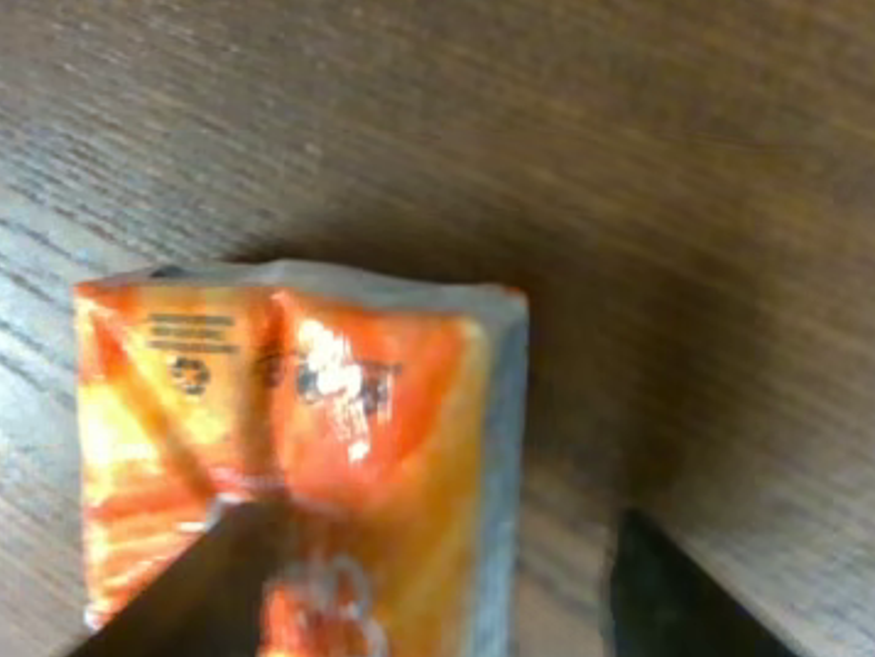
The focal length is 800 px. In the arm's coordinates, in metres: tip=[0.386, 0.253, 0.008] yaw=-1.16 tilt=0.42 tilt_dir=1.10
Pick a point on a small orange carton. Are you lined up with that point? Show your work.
Small orange carton: pixel (310, 405)
Spot straight below the gripper: (432, 546)
Error right in the image ~ -0.011 m
Error up in the image ~ 0.019 m
Image right, in the arm's axes = (cos(yaw), sin(yaw)) = (cos(-1.16), sin(-1.16)) = (0.399, -0.917)
Image up, in the arm's axes = (-sin(yaw), cos(yaw)) = (0.917, 0.399)
Move = error right * image right + error up * image up = -0.011 * (0.399, -0.917) + 0.019 * (0.917, 0.399) = (0.013, 0.018) m
Goal = tip + move = (0.386, 0.253) + (0.013, 0.018) = (0.399, 0.271) m
Distance to move = sqrt(0.013**2 + 0.018**2) = 0.022 m
Lined up (within 0.02 m)? 0.022 >= 0.02, so no
